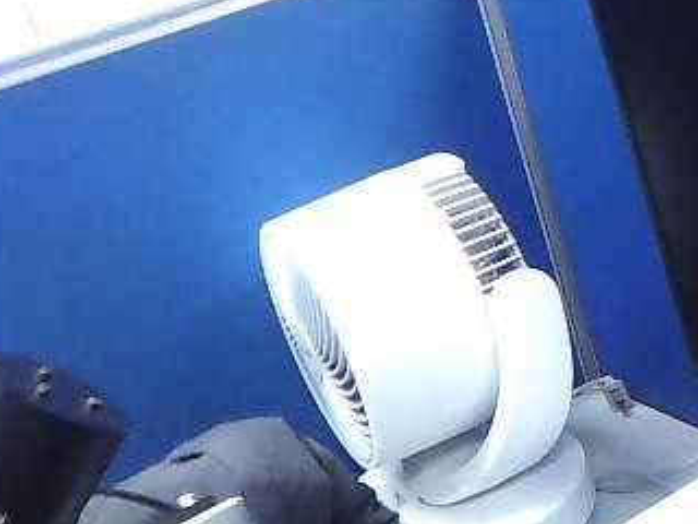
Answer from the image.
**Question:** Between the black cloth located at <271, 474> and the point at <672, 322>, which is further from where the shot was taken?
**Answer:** point at <672, 322>

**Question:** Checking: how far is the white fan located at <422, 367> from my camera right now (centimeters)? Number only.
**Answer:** 63.6

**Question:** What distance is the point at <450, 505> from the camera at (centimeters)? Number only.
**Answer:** 73.5

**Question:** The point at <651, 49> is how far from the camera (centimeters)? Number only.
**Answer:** 43.7

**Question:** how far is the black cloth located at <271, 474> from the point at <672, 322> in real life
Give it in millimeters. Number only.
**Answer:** 351

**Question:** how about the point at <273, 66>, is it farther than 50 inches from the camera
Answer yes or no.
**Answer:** no

